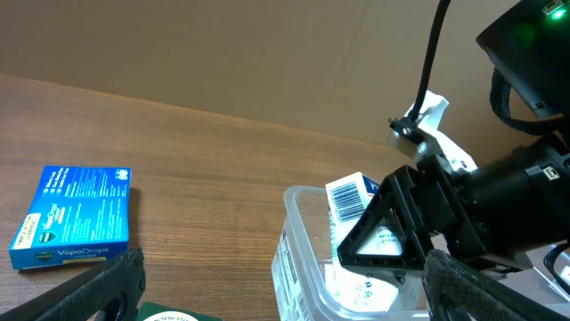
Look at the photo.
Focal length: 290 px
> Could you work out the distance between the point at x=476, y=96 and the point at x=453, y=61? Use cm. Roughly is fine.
12 centimeters
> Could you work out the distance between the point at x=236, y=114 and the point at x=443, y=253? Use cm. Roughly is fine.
57 centimeters
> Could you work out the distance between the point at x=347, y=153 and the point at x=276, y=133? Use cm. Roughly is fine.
16 centimeters
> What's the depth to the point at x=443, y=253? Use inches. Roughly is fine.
3 inches
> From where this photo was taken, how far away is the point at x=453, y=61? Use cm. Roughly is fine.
63 centimeters
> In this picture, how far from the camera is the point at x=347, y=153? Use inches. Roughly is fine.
25 inches
